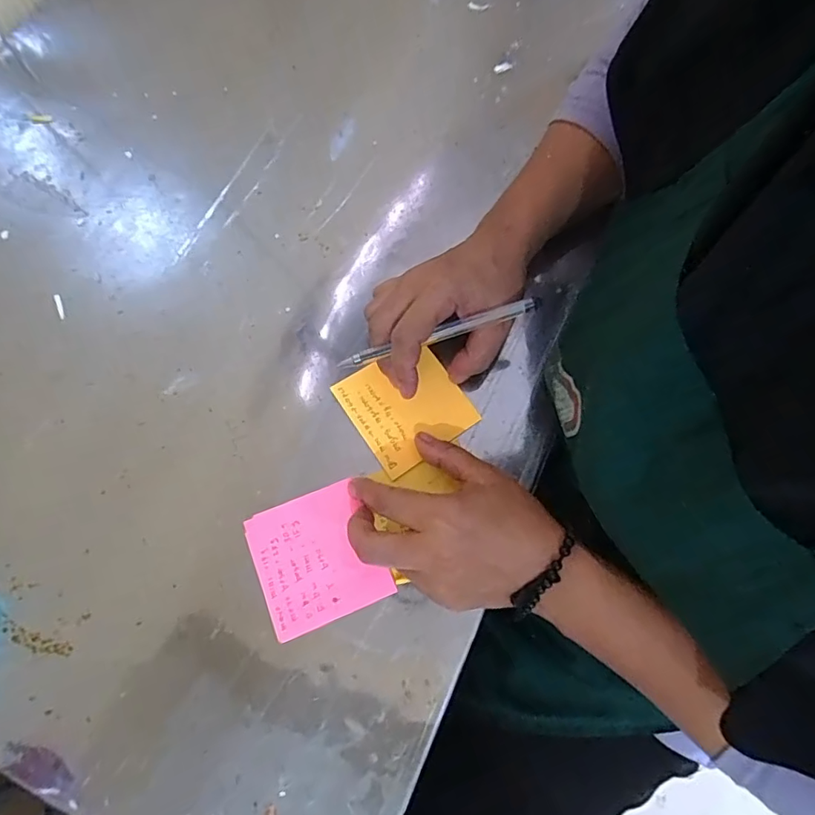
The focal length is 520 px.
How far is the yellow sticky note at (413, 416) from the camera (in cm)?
35.4
